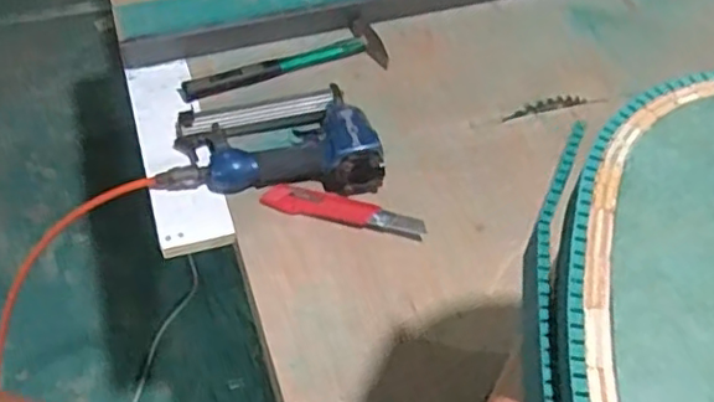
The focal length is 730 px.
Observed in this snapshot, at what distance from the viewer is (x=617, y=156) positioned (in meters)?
0.391

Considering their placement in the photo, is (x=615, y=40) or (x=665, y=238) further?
(x=615, y=40)

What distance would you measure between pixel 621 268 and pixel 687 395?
0.062 meters

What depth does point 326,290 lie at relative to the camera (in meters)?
0.778

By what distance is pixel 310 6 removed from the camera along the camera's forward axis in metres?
1.013

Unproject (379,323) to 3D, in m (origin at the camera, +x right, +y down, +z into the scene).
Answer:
(0.022, 0.124, 0.745)

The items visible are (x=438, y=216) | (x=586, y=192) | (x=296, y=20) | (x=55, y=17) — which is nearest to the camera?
(x=586, y=192)

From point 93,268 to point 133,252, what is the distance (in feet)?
0.361

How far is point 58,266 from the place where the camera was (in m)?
1.694

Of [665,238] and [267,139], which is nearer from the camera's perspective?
[665,238]

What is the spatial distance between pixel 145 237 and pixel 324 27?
884 millimetres

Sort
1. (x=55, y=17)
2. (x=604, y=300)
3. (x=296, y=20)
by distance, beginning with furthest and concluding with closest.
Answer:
(x=55, y=17), (x=296, y=20), (x=604, y=300)

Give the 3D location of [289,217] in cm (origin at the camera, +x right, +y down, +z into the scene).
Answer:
(-7.7, 1.9, 81.7)

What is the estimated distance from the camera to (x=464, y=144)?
89.3 cm

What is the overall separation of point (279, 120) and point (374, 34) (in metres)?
0.209

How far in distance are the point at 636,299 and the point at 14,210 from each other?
173.5 cm

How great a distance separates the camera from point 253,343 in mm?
1577

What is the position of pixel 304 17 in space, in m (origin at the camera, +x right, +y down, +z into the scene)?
(-0.073, -0.245, 0.996)

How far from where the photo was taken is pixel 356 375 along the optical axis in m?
0.701

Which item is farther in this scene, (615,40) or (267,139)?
(615,40)

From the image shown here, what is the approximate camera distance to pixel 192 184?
0.832m

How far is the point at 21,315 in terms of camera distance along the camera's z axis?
167.9cm

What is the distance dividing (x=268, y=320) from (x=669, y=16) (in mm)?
707
